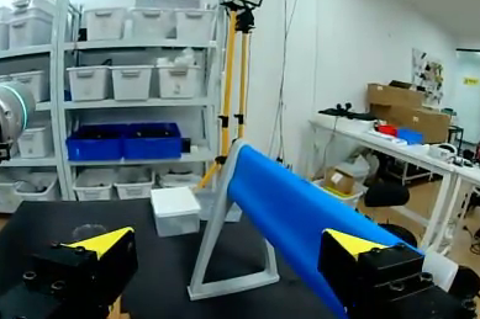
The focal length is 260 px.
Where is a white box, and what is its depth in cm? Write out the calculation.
Pixel: (177, 207)
Edge pixels: (155, 214), (199, 207)
Size in pixels = √((199 − 155)² + (214 − 207)²) = 45 px
Real size ≈ 10.0 cm
Depth = focal length × real size ÷ size in pixels = 260 × 10.0 ÷ 45 = 57.8 cm
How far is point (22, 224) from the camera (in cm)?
49.7
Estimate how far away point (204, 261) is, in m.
0.368
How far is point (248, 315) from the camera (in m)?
0.346
